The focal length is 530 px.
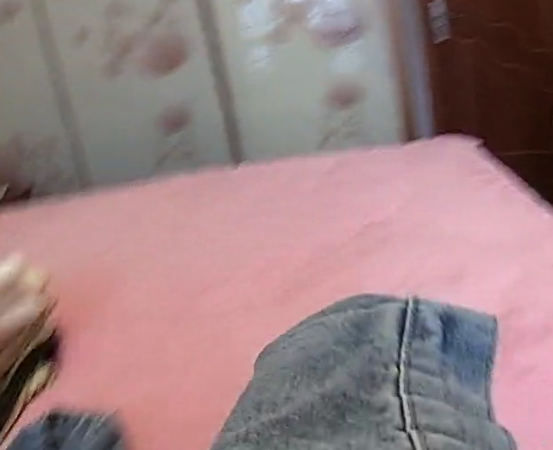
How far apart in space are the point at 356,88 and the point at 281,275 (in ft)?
4.758

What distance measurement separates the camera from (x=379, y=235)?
0.842 m

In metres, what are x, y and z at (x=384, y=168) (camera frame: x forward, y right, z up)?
(1.227, 0.253, 0.137)

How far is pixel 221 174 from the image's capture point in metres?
1.463

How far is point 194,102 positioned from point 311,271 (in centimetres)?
150.8

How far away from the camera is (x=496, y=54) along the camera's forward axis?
2.473 m

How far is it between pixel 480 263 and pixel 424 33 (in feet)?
6.973

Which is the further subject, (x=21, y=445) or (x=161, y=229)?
(x=161, y=229)

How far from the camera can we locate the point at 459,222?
83.9 cm

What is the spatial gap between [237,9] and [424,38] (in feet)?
3.384

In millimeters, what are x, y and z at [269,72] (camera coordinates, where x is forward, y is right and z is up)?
(2035, -13, 606)

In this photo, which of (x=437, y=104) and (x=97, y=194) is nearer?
(x=97, y=194)

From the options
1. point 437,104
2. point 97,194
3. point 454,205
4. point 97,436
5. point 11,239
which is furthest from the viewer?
point 437,104

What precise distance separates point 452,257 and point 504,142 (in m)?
2.193

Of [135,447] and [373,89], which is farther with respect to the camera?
[373,89]

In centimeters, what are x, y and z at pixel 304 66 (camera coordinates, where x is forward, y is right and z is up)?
(201.9, 12.0, 62.7)

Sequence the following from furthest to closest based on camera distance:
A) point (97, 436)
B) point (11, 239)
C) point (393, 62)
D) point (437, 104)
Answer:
point (437, 104) → point (393, 62) → point (11, 239) → point (97, 436)

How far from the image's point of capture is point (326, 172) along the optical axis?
1274 mm

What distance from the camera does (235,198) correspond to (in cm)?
119.2

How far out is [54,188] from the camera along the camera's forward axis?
2.296m

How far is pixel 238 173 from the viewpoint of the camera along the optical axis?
4.674 feet

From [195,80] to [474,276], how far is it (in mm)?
1657

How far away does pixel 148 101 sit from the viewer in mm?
2118
